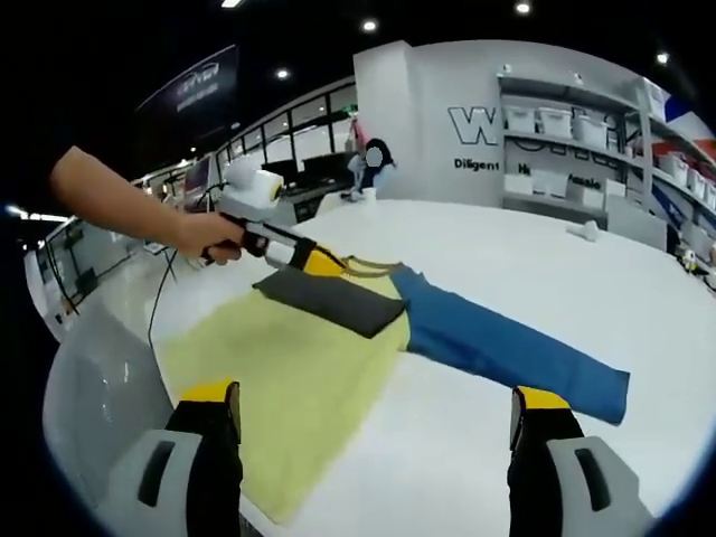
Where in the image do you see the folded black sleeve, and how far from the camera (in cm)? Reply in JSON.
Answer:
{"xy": [331, 300], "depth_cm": 38.6}

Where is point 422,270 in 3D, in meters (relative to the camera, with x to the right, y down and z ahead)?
(0.100, -0.019, 0.458)

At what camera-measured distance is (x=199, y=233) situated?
0.794ft

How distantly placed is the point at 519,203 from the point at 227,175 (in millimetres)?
2574

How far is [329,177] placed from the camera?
2950mm

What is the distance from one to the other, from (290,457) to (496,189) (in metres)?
2.775

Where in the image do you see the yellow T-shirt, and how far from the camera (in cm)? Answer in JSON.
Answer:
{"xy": [301, 380], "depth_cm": 24.4}

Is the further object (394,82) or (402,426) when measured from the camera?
(394,82)

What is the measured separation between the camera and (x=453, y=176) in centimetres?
242.5

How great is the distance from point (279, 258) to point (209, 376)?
7.47 inches

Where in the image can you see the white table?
[627, 292]

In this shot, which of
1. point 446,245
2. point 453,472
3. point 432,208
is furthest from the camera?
point 432,208

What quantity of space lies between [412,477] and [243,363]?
24.7 centimetres

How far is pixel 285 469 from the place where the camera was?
148mm

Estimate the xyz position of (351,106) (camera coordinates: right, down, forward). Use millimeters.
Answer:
(-318, -2790, 3065)

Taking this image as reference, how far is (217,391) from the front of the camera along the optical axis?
0.252ft

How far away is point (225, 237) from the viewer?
0.252 meters

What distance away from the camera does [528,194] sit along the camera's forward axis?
161.7cm

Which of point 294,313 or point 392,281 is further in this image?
point 392,281

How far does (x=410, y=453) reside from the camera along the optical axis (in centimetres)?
16.1
